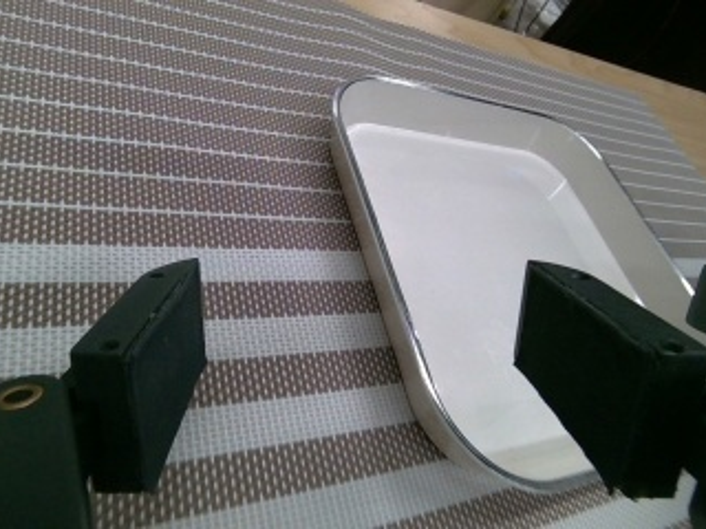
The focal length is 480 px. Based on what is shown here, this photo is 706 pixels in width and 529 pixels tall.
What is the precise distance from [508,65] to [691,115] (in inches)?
8.27

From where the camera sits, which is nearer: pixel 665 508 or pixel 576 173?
pixel 665 508

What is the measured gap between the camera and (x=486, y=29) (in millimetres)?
320

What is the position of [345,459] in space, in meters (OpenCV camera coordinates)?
(-0.002, 0.050, 0.123)

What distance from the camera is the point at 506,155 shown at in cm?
24.3

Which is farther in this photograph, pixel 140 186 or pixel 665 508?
pixel 665 508

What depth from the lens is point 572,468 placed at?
0.154 metres

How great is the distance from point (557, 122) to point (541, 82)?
0.088 m

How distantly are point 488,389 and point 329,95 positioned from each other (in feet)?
0.433

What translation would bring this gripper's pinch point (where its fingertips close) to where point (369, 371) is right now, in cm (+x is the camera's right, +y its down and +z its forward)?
(0.3, 2.4, 2.6)

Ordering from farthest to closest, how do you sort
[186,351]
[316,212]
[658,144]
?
[658,144] → [316,212] → [186,351]

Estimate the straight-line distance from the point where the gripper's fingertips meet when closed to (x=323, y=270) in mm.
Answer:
40

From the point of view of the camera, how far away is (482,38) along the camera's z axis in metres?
0.308

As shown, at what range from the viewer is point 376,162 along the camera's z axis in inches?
7.62

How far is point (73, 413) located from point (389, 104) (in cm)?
17.4

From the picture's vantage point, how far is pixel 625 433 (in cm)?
7.3

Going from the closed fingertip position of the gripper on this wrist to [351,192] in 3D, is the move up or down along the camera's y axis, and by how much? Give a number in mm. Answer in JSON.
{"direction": "up", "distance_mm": 32}

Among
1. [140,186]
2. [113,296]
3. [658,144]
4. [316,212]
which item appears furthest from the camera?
[658,144]

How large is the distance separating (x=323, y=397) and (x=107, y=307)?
0.060 meters

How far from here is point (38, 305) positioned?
10.7 cm

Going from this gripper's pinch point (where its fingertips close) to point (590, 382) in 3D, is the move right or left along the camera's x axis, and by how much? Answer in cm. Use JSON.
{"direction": "right", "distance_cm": 3.7}

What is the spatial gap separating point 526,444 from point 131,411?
128 mm

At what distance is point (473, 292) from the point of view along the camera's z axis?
0.179 m

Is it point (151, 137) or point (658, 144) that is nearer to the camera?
point (151, 137)

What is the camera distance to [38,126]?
0.131 meters

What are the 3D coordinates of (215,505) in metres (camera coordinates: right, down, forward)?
(-0.030, 0.053, 0.103)

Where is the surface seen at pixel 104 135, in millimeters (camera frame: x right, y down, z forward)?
(-75, -39, 140)
